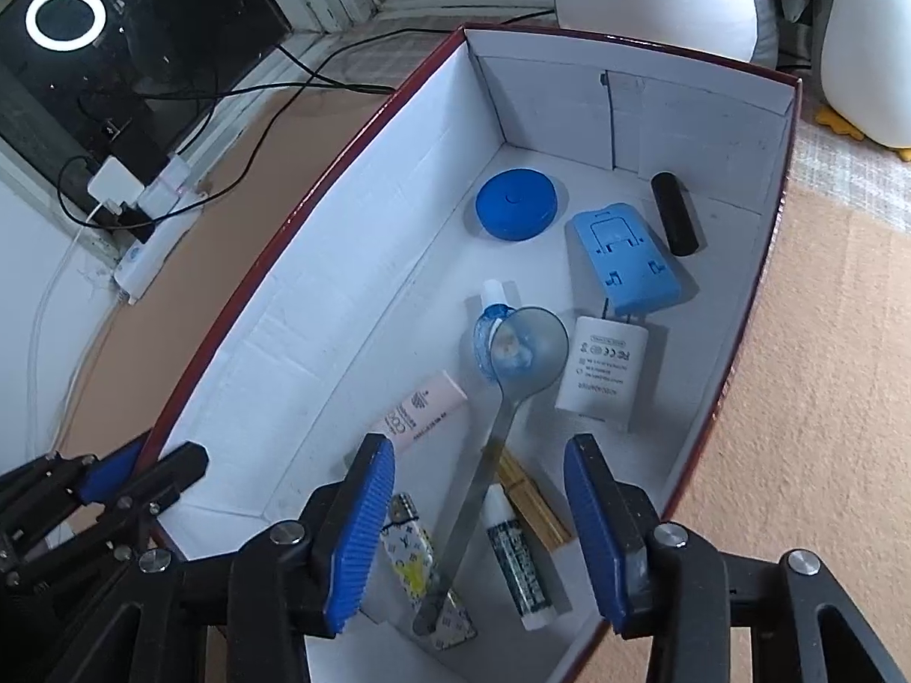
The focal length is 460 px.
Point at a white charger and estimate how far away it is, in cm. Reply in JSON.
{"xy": [602, 372], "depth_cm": 20.3}
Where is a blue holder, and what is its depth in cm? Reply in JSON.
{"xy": [625, 256], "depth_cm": 23.3}
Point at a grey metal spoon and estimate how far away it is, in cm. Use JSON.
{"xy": [528, 346], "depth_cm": 21.2}
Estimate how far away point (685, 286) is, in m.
0.233
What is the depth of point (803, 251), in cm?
22.1
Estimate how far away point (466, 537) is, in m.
0.209
